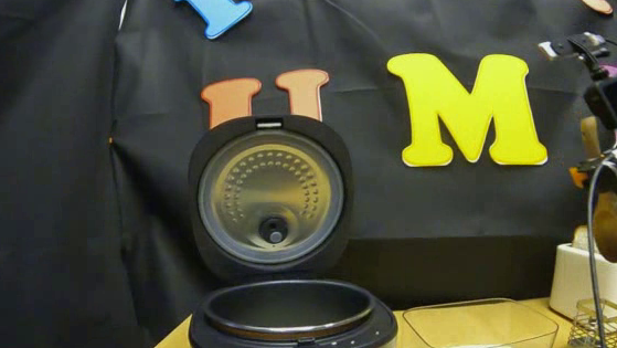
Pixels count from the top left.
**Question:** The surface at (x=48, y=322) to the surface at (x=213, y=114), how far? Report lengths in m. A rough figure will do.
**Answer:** 0.71m.

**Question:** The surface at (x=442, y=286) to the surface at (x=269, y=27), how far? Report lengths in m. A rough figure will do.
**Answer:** 0.81m.

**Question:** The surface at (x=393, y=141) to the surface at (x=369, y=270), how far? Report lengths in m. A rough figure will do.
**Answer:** 0.32m.

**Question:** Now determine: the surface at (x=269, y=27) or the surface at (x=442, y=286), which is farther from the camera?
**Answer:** The surface at (x=269, y=27).

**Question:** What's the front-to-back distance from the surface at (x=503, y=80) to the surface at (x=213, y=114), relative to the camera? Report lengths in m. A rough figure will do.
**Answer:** 0.16m.

